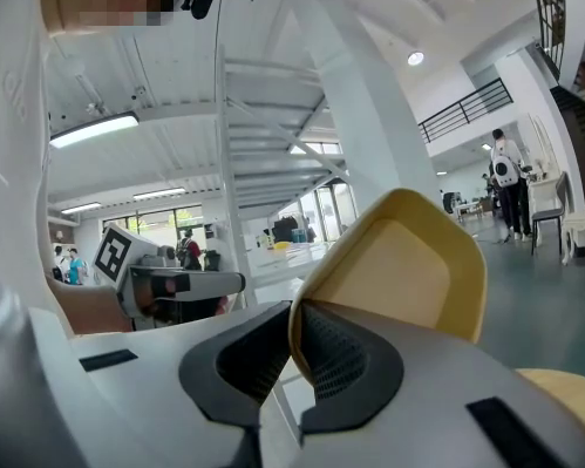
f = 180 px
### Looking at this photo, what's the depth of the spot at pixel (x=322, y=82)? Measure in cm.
About 62.4 centimeters from the camera.

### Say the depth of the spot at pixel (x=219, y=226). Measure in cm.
Close to 473.2 centimeters.

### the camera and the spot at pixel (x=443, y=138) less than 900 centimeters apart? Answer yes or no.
yes

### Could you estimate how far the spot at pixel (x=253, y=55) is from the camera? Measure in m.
Roughly 1.218 meters.

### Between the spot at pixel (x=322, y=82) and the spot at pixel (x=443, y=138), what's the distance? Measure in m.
roughly 6.210 meters

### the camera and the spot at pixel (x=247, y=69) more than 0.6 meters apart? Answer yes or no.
yes

